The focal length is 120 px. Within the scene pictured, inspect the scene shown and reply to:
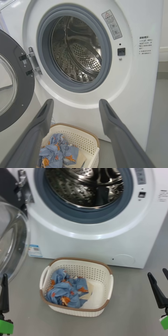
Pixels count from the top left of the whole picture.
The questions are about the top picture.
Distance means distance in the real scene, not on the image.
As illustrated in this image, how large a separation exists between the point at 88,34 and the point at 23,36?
0.355m

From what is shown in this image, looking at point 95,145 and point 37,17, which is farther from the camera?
point 95,145

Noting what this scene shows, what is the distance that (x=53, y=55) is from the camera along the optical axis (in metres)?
0.537

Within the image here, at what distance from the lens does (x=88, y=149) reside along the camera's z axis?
0.522 meters

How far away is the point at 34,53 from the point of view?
48.9 cm

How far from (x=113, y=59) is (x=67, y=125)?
0.371 meters

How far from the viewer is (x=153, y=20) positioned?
0.263 meters

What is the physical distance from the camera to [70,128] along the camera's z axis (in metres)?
0.545

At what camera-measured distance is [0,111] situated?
1.405ft

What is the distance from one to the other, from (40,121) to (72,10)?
0.361 metres

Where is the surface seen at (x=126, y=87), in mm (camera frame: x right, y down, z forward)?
(132, 11, 370)

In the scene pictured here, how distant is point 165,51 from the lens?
0.928 metres

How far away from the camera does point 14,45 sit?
0.427 meters

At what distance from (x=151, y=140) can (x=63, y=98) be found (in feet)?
1.485

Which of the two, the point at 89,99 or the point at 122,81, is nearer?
the point at 122,81

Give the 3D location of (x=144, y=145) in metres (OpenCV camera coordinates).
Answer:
(0.230, 0.233, 0.455)

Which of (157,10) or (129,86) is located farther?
(129,86)
